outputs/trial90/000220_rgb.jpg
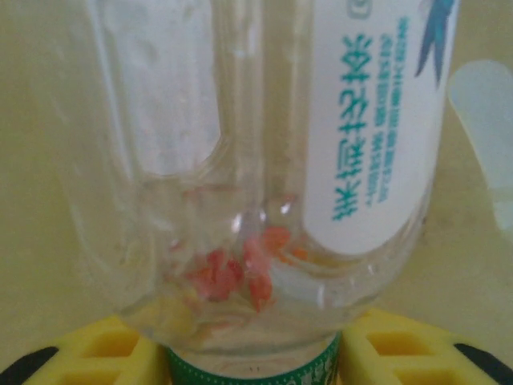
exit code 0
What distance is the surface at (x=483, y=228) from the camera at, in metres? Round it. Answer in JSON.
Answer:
{"answer_m": 0.16}
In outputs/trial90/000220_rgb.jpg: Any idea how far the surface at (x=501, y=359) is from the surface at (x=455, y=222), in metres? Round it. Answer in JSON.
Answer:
{"answer_m": 0.07}
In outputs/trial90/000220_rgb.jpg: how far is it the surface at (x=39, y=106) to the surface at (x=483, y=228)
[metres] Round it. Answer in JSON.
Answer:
{"answer_m": 0.23}
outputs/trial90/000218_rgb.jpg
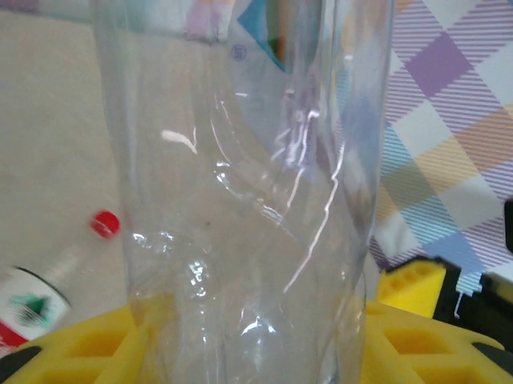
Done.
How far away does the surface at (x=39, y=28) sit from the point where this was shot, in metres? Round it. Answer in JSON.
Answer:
{"answer_m": 0.47}
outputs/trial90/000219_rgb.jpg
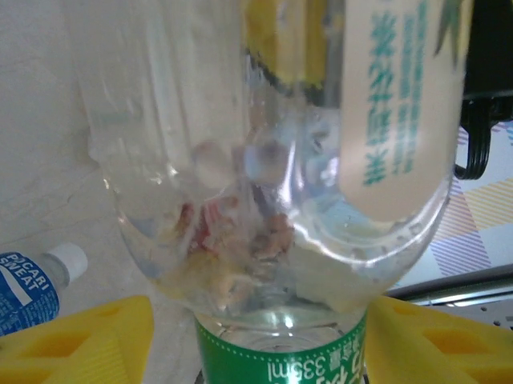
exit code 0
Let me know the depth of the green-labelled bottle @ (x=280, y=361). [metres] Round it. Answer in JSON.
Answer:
{"answer_m": 0.06}
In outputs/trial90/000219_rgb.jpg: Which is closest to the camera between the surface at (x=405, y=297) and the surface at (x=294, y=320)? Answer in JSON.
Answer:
{"answer": "surface at (x=294, y=320)"}
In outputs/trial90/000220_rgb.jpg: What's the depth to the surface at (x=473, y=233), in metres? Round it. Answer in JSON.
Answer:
{"answer_m": 0.16}
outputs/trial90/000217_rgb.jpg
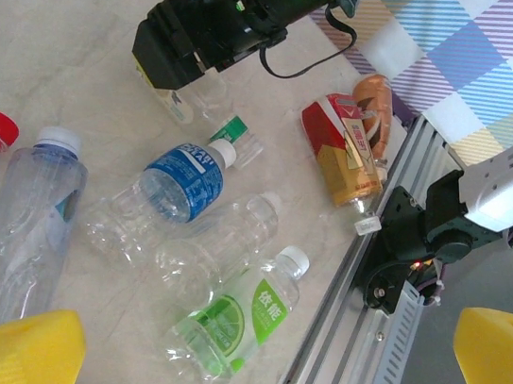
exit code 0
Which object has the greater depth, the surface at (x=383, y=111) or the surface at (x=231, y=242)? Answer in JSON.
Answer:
{"answer": "surface at (x=383, y=111)"}
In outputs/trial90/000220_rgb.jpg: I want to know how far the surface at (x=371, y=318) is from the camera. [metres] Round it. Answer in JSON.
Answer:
{"answer_m": 0.07}
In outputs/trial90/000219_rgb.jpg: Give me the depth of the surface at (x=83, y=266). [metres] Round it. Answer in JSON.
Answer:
{"answer_m": 0.26}
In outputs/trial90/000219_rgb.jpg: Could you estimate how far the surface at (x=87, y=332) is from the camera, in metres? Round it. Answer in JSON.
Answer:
{"answer_m": 0.07}
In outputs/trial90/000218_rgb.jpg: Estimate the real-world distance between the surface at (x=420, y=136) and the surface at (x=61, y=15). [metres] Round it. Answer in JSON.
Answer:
{"answer_m": 0.70}
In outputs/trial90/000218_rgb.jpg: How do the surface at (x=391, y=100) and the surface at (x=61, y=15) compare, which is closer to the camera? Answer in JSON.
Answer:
{"answer": "surface at (x=61, y=15)"}
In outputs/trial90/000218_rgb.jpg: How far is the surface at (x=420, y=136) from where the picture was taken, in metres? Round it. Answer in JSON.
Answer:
{"answer_m": 0.65}
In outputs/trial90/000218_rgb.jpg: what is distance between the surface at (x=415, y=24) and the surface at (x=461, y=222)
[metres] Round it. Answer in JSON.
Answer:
{"answer_m": 0.41}
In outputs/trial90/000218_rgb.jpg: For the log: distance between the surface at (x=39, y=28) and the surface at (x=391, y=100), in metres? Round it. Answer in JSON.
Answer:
{"answer_m": 0.66}
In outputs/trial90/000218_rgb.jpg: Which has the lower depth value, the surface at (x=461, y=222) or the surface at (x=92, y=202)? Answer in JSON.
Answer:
{"answer": "surface at (x=92, y=202)"}
